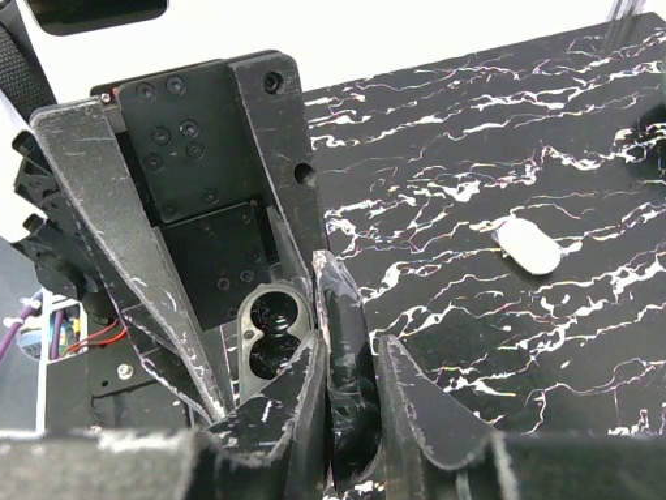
Who's closer to the camera, the spot at pixel (405, 119) or the spot at pixel (364, 293)?
Answer:
The spot at pixel (364, 293).
I need to know which is nearer the camera, the spot at pixel (206, 358) or the spot at pixel (464, 239).
Answer:
The spot at pixel (206, 358).
I'm checking: the spot at pixel (390, 407) further than 20 centimeters from the camera?
Answer:
No.
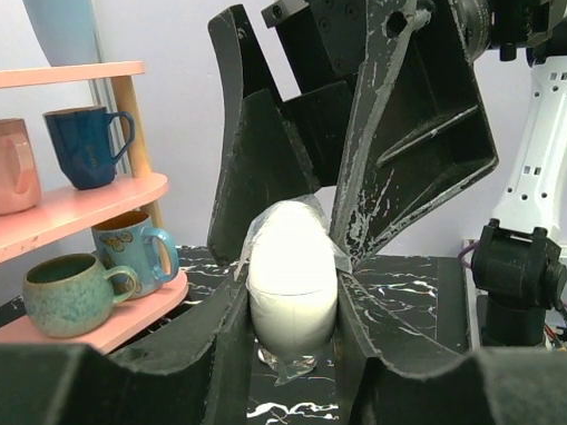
Who's closer to the camera, the spot at pixel (59, 10) or the spot at pixel (186, 151)?
Answer:
The spot at pixel (59, 10).
I need to know which is nearer the camera, the spot at pixel (461, 70) or the spot at pixel (496, 364).
Answer:
The spot at pixel (496, 364).
I'm checking: the spot at pixel (565, 377) further than 5 centimeters from the camera?
Answer:
No.
